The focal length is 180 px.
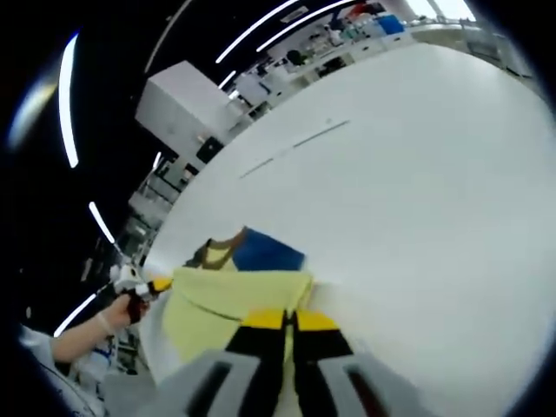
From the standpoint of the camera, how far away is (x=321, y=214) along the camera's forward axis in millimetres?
184

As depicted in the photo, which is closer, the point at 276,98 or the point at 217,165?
the point at 217,165

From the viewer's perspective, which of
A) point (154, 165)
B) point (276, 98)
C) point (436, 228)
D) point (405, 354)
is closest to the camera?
point (405, 354)

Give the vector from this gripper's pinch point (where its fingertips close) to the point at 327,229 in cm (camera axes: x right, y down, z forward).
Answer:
(2.6, -4.9, 3.9)

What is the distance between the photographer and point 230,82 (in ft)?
13.879

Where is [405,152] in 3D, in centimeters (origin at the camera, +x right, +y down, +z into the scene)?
(12.1, -7.2, 14.8)

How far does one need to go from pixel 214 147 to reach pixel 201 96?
105.5 centimetres

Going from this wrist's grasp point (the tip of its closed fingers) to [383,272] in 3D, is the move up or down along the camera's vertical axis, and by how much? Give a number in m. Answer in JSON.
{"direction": "up", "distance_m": 0.022}

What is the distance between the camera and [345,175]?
0.189 metres

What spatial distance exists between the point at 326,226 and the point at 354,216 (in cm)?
2.9

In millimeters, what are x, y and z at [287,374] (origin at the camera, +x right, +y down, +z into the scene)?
(0, 113, 102)

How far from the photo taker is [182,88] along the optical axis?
6.537 feet

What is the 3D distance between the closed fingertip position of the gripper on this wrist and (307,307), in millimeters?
13

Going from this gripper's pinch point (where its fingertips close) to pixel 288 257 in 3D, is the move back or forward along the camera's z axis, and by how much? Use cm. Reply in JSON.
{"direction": "forward", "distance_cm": 4.9}

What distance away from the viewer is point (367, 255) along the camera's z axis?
12.4 centimetres

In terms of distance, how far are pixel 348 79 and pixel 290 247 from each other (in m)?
0.521

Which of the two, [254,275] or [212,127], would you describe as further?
[212,127]

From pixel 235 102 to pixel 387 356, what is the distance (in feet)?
9.134

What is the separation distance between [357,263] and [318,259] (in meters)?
0.038

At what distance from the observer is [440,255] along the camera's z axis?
8.5 centimetres

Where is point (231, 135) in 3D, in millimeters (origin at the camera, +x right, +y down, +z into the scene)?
(-875, -1403, 2570)

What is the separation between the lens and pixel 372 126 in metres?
0.205

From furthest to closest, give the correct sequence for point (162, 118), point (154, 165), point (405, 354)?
point (154, 165)
point (162, 118)
point (405, 354)

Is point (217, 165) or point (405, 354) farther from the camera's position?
point (217, 165)

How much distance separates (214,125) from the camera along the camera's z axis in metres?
2.368

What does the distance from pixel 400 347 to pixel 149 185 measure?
6304 mm

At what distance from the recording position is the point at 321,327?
81mm
